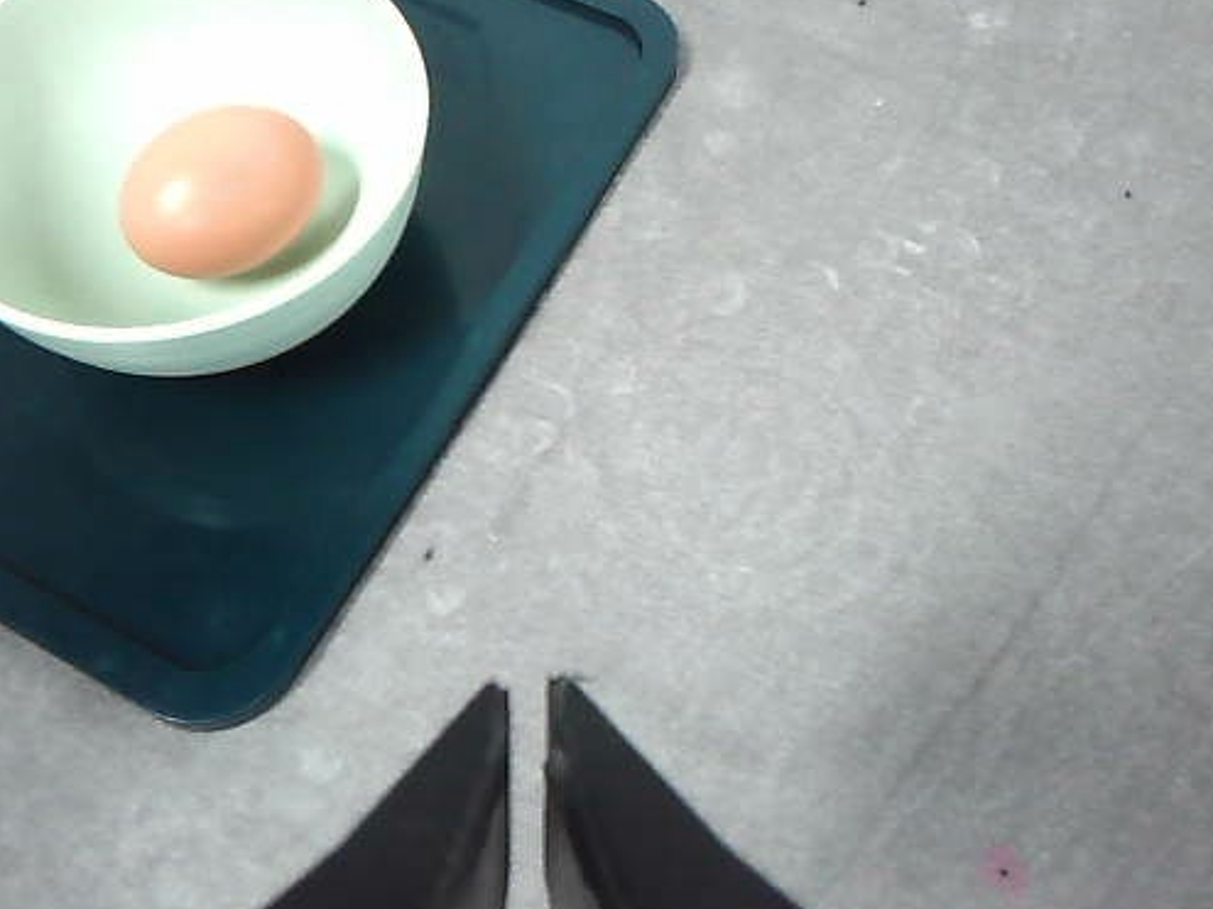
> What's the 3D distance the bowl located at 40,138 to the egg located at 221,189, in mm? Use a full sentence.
The estimated distance from the egg located at 221,189 to the bowl located at 40,138 is 64 mm.
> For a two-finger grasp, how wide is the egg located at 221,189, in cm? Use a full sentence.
The egg located at 221,189 measures 5.3 cm across.
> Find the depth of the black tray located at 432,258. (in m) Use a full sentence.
The distance from the camera to the black tray located at 432,258 is 0.331 m.
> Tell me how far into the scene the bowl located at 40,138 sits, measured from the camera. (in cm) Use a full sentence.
Measured from the camera, the bowl located at 40,138 is 31.2 cm away.
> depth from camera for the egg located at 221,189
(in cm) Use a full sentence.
Seen from the camera, the egg located at 221,189 lies at a depth of 29.0 cm.
